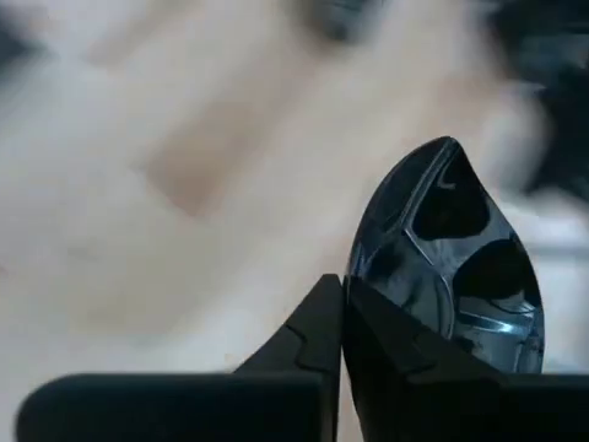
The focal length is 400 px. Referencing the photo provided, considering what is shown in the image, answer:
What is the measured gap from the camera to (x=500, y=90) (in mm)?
432

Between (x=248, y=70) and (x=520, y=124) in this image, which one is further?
(x=520, y=124)

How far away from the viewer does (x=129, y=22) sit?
0.217m

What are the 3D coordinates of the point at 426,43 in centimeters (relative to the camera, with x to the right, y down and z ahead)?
(12.3, -16.5, 36.5)

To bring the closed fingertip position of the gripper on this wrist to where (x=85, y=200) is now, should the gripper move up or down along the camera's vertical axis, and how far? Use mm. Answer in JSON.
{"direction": "up", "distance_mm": 29}

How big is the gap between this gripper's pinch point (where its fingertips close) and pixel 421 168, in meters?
0.048

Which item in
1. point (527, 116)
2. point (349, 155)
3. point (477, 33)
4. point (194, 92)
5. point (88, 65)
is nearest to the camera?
point (88, 65)

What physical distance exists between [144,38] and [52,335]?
0.160m

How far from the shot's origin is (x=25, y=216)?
182mm

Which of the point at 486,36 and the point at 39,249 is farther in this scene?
the point at 486,36

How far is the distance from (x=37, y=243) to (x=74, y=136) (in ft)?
0.178

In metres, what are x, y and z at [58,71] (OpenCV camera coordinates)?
(-0.115, -0.073, 0.196)

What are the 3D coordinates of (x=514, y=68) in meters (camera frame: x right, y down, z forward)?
(0.255, -0.177, 0.452)

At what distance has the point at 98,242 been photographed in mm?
197

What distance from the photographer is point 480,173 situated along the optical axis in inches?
15.42

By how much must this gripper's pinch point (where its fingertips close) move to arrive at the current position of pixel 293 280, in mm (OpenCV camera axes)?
(-14, 20, 148)

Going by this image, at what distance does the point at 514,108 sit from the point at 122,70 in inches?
16.40

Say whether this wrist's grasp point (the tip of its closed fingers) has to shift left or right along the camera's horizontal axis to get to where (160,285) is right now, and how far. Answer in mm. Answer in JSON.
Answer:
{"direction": "left", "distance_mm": 84}

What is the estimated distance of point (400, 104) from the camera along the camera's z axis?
0.335m

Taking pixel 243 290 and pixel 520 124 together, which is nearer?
pixel 243 290

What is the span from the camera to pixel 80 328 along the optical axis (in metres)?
0.189

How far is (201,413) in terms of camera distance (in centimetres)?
3.6

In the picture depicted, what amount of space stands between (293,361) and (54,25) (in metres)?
0.215

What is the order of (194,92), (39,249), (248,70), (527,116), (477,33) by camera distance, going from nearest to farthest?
(39,249)
(194,92)
(248,70)
(477,33)
(527,116)

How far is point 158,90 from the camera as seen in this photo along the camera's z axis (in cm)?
22.2

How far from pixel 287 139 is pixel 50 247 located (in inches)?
5.95

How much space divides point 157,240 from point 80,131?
0.065m
